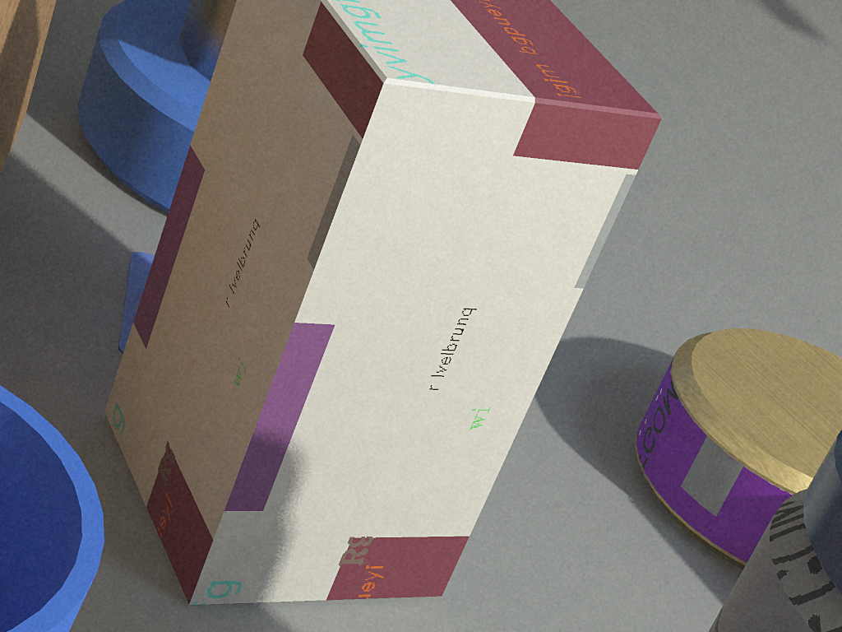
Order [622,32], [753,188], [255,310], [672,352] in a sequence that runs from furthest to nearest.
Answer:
[622,32], [753,188], [672,352], [255,310]

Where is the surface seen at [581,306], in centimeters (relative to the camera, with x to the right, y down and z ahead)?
(5.2, -0.3, 60.5)

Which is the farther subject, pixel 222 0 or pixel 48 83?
pixel 48 83

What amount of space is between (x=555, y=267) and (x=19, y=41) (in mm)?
162

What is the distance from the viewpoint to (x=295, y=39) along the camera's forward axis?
15.15 inches

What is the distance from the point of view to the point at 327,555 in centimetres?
42.5

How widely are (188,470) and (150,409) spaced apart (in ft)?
0.09

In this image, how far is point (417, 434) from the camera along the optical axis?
413mm

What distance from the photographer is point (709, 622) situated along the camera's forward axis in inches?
18.97

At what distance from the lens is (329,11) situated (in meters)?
0.37

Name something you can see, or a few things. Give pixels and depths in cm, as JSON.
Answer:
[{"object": "box", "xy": [365, 286], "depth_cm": 38.1}]

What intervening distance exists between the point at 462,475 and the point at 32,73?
0.21 m

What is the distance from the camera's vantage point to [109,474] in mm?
447

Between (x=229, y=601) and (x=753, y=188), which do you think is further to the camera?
(x=753, y=188)

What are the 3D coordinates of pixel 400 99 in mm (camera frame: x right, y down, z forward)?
(-4, -41, 356)

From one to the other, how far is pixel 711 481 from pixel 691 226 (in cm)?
20.4

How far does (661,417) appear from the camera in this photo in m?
0.52

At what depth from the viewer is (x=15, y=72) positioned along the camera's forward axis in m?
0.49
